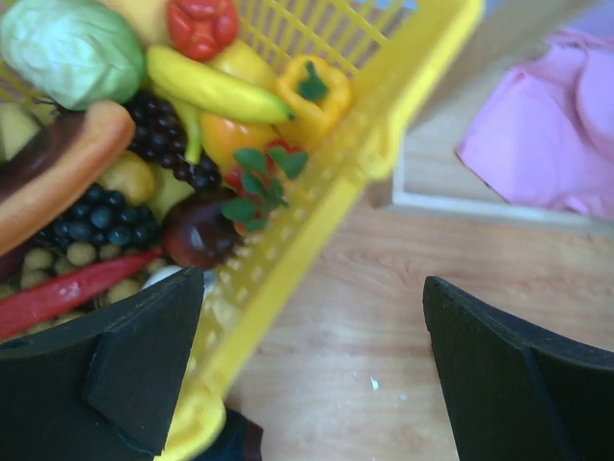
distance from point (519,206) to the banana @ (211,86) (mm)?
376 mm

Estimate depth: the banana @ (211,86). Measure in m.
0.316 m

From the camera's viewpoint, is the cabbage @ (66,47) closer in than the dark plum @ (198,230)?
yes

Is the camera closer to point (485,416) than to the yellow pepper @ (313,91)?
yes

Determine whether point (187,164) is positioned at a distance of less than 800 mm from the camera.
yes

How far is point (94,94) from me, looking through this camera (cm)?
30.5 cm

